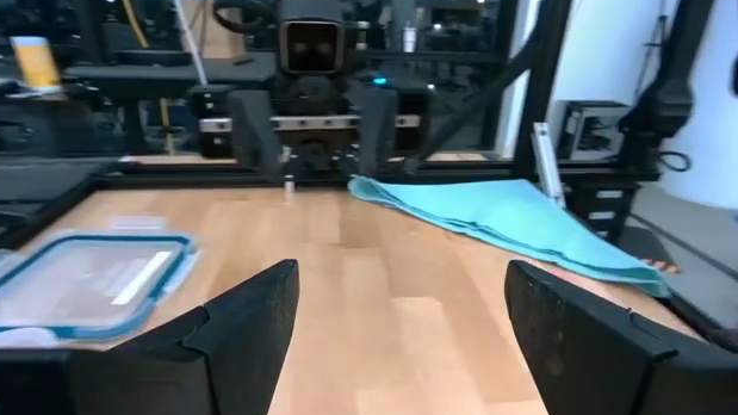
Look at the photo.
Query: Please report the distance between the lens and pixel <166, 169>. No need to be exact.
Result: 68 centimetres
Query: Please report the distance between the lens and pixel <719, 261>. No need to be exact.
Result: 207 centimetres
Query: Please report the distance between the lens and pixel <75, 301>. No need to be exact.
Result: 37 centimetres
Query: Please report the distance between the lens and pixel <94, 22>. No need to be exact.
Result: 91 centimetres
Query: Please report the distance between the lens and pixel <322, 391>. No need to be exact.
Result: 29 centimetres
Query: Please report the distance between the lens and pixel <324, 355>. No need to be exact.
Result: 32 centimetres
Query: For this image, determine the depth of pixel <718, 135>. No need to be exact.
Result: 270 centimetres
